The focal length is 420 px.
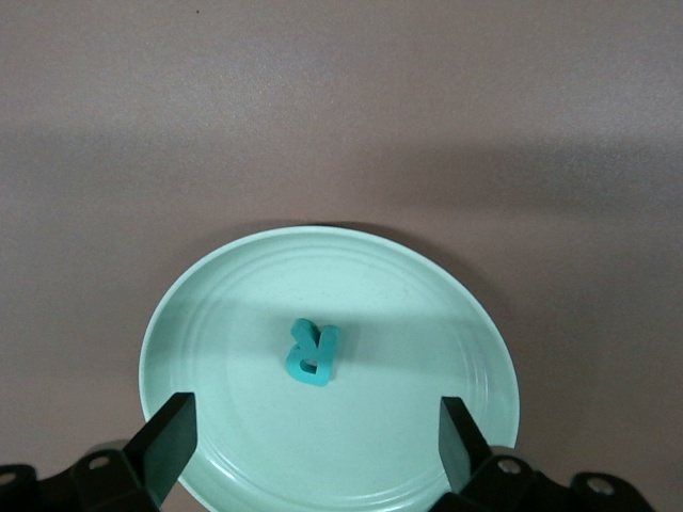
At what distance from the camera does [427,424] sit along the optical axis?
9.23 inches

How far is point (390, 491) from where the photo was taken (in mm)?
247

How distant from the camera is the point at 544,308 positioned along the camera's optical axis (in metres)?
0.21

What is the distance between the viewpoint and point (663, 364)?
21.7 centimetres

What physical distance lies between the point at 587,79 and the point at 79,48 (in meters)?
0.24

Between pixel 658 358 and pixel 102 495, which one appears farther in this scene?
pixel 658 358

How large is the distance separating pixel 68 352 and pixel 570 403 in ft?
0.98

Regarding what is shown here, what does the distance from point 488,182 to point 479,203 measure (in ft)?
0.03

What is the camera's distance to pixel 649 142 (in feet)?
0.62

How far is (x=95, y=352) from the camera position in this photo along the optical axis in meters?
0.25

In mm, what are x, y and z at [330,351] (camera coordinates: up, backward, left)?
(-49, -221, 8)

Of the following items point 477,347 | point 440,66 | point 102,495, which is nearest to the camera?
point 102,495

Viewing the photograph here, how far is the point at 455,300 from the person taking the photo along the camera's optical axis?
0.651 ft

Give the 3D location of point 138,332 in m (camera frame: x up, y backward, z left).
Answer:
(-0.043, -0.245, 0.123)

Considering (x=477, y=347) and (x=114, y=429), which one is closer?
(x=477, y=347)

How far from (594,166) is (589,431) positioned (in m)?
0.15

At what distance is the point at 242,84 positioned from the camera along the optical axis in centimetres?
19.9

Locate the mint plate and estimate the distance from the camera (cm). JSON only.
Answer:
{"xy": [213, 319], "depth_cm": 23.0}
